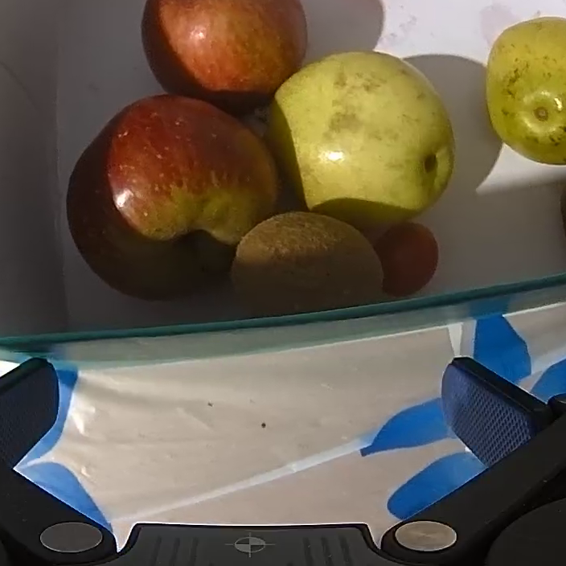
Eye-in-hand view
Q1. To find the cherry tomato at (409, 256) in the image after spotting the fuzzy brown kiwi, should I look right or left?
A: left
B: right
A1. B

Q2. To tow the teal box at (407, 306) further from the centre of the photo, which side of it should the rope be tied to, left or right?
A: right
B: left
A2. A

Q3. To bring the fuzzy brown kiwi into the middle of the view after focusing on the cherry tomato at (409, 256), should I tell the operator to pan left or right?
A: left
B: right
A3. A

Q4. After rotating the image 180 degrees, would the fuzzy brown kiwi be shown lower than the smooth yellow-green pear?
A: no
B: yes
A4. A

